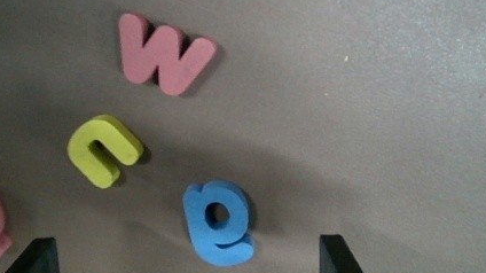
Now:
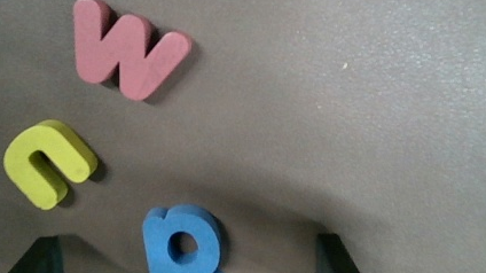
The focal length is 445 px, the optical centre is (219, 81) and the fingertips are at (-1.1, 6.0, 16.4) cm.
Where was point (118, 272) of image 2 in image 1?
[164, 237]
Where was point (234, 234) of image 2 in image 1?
[259, 203]
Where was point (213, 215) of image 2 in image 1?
[241, 188]
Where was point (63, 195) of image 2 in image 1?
[117, 176]
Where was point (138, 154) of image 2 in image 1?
[176, 139]
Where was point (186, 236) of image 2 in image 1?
[219, 206]
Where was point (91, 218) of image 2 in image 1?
[140, 194]
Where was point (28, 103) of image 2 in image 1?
[84, 101]
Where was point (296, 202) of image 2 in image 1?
[310, 175]
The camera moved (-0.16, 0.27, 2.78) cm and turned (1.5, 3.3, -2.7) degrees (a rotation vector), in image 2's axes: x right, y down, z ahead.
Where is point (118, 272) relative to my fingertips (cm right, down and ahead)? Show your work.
Same point in image 1: (164, 237)
Lens distortion: small
With the camera's turn undone = (164, 237) rotated by (-1.5, -3.3, 2.7) degrees = (129, 248)
Disparity in y = 248 − 272 = -24 px
Pixels from centre = 248 − 81 = 167 px
Depth = (focal length × move down − pixels from centre × move ahead) / disparity = (445 × 0.27 − 167 × 2.78) / (-24) = (120.15 − 464.26) / (-24) = -344.11 / (-24) = 14.3 cm
Right of the camera = (x − centre x) × depth / focal length = (118 − 219) × 14.3 / 445 = -3.2 cm
Down from the camera = (y − centre y) × depth / focal length = (272 − 81) × 14.3 / 445 = 6.1 cm
Offset = (right, down, depth) − fingertips = (-3.2, 6.1, 14.3) − (-1.1, 6.0, 16.4) = (-2.1, 0.1, -2.1) cm
Would closing now pinch that exact spot? maybe
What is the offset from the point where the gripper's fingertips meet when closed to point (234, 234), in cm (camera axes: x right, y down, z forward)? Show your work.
Same point in image 1: (259, 203)
Lens distortion: small
With the camera's turn undone = (259, 203) rotated by (-1.5, -3.3, 2.7) degrees = (227, 216)
Disparity in y = 216 − 234 = -18 px
Pixels from centre = 216 − 81 = 135 px
Depth = (focal length × move down − pixels from centre × move ahead) / disparity = (445 × 0.27 − 135 × 2.78) / (-18) = (120.15 − 375.3) / (-18) = -255.15 / (-18) = 14.2 cm
Right of the camera = (x − centre x) × depth / focal length = (234 − 219) × 14.2 / 445 = 0.5 cm
Down from the camera = (y − centre y) × depth / focal length = (234 − 81) × 14.2 / 445 = 4.9 cm
Offset = (right, down, depth) − fingertips = (0.5, 4.9, 14.2) − (-1.1, 6.0, 16.4) = (1.6, -1.1, -2.2) cm
Would closing now pinch that exact spot? maybe
